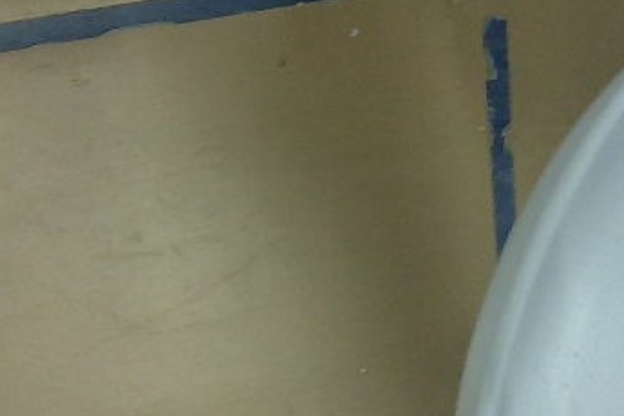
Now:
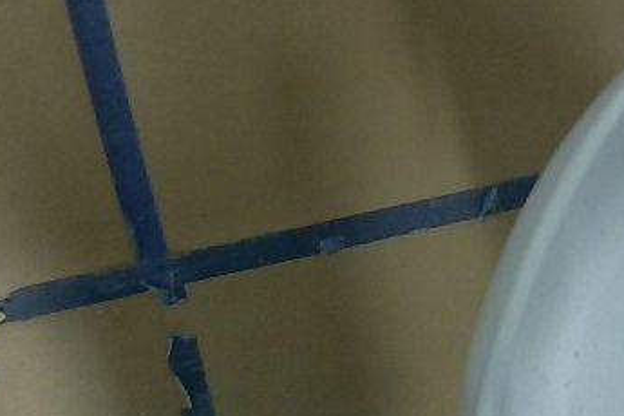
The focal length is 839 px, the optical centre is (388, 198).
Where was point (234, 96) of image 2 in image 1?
out of view
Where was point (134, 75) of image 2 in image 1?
out of view
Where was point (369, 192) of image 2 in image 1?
out of view
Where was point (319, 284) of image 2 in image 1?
out of view
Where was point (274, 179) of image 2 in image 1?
out of view
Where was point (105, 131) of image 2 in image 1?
out of view
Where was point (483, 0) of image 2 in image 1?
out of view
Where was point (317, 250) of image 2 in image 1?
out of view
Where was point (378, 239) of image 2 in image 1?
out of view
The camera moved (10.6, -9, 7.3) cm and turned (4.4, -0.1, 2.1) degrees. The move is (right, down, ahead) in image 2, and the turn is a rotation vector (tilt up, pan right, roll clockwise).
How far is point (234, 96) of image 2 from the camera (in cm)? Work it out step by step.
In image 1: out of view, so can't triangulate
Depth by eye: about 24.4 cm
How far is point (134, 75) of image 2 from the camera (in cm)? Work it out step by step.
In image 1: out of view, so can't triangulate
Depth by eye: about 23.7 cm
